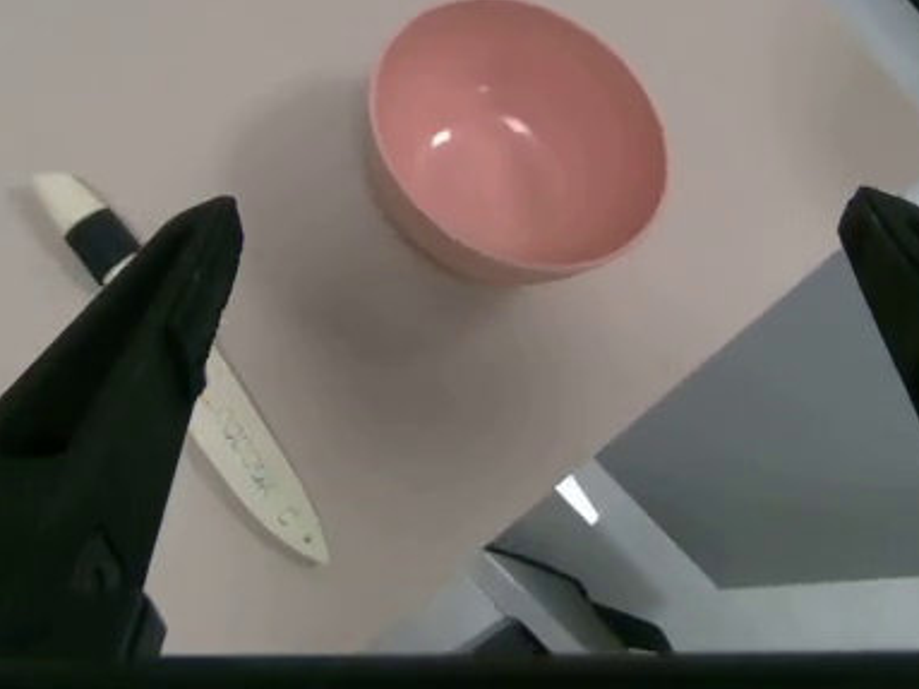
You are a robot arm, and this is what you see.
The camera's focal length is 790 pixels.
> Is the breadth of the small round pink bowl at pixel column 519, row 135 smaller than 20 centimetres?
Yes.
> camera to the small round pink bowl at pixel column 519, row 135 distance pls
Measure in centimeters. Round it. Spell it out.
Forty-four centimetres.
